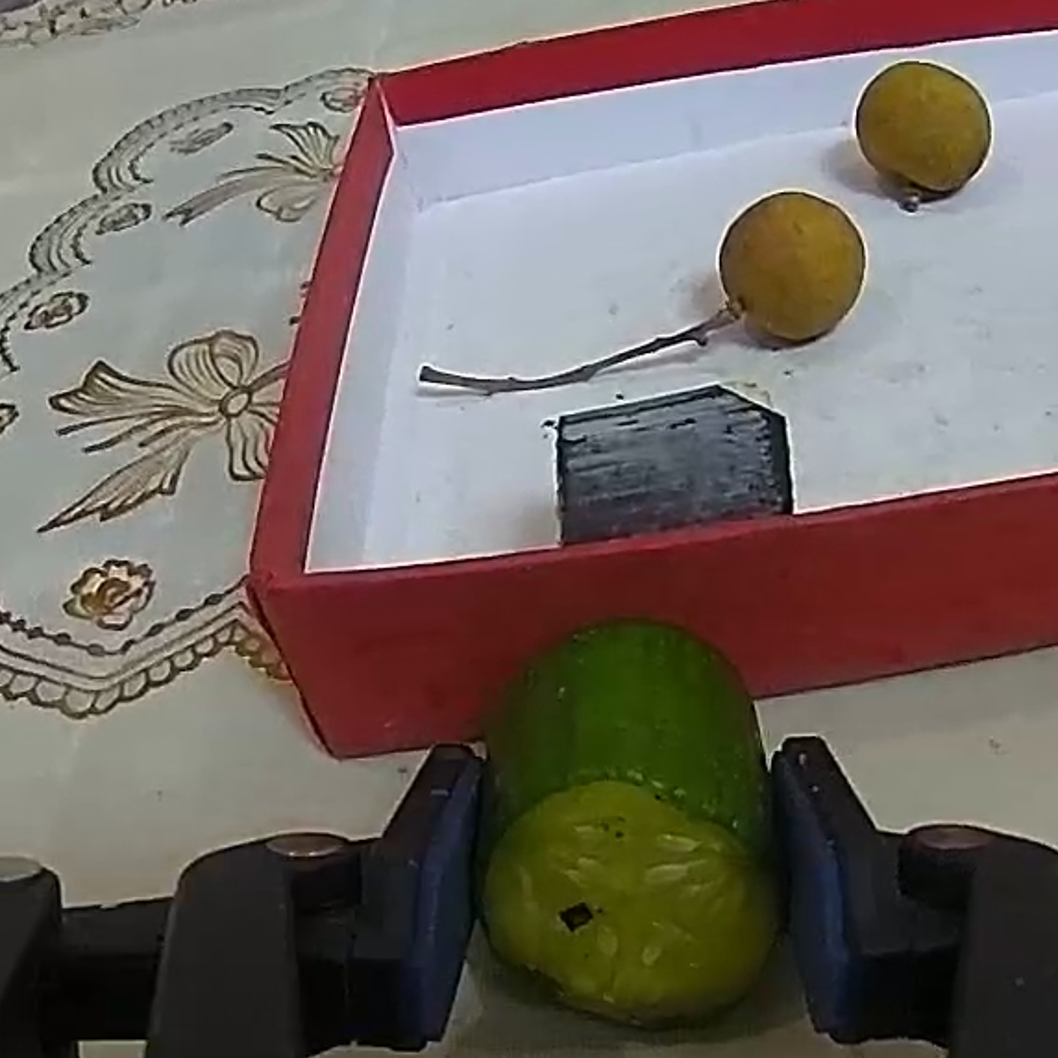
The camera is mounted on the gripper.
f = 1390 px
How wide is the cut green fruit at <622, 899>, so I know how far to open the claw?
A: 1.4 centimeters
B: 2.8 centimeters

B

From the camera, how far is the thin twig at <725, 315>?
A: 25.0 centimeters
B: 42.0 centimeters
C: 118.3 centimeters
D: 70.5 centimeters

A

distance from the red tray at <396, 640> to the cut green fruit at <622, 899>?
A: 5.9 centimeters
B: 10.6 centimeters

A

